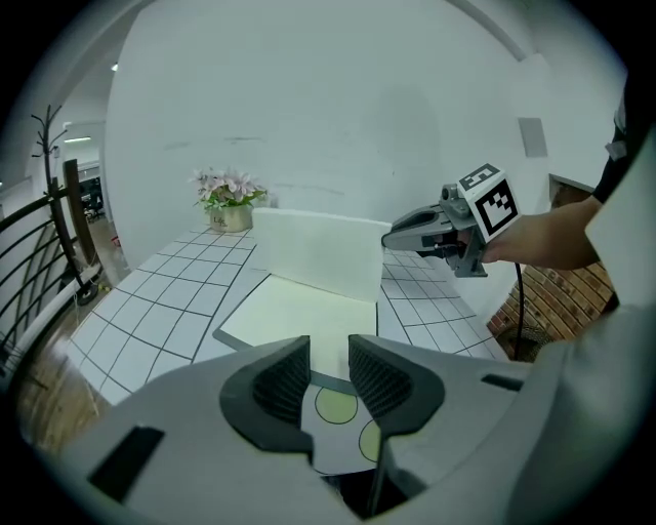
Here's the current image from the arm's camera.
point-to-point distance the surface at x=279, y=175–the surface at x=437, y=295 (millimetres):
616
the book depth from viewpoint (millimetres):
227
